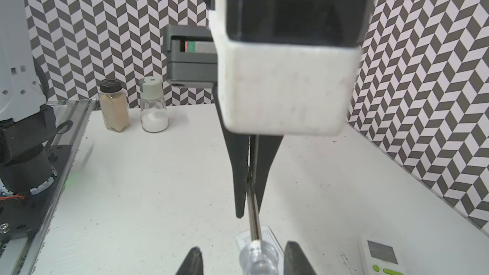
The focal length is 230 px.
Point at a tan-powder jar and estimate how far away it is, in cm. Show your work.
Pixel: (114, 107)
Edges: (111, 79), (116, 131)
Size in pixels = sqrt((116 - 111)^2 + (131 - 79)^2) = 52 px
Real size ≈ 11.4 cm
Depth = focal length * real size / size in pixels = 230 * 11.4 / 52 = 50.4 cm
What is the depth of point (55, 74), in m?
0.633
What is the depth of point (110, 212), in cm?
37.3
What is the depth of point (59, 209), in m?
0.366
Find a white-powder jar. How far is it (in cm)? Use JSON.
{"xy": [154, 105], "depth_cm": 54.3}
